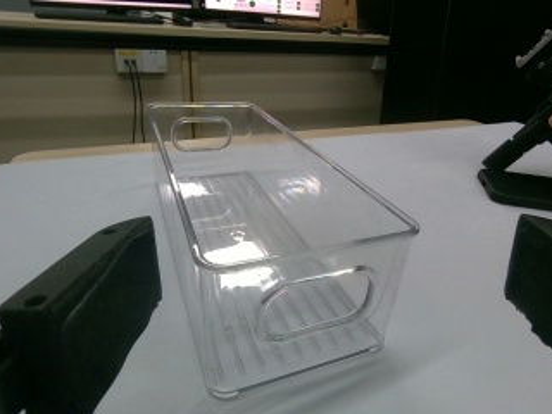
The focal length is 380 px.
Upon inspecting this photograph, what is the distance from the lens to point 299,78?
1726mm

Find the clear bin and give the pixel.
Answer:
(275, 233)

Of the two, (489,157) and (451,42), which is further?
(451,42)

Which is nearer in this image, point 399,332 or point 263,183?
point 399,332

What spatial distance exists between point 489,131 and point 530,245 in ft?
2.00

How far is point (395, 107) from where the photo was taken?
5.022ft

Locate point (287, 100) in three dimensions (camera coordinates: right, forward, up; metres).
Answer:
(0.055, 1.751, 0.496)

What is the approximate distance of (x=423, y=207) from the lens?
1.152 feet

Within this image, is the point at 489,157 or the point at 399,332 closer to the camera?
the point at 399,332

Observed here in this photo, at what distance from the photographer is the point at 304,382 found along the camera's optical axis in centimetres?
17.9

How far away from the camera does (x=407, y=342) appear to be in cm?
20.2

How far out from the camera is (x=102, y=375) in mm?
72

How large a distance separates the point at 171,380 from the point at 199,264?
3.35 inches

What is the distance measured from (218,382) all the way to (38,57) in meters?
1.41

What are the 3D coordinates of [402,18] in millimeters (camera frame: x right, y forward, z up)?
(473, 1362, 703)

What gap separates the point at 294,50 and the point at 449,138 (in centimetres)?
86.5

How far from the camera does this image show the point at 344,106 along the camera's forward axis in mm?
1906

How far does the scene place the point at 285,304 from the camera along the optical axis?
0.733 ft
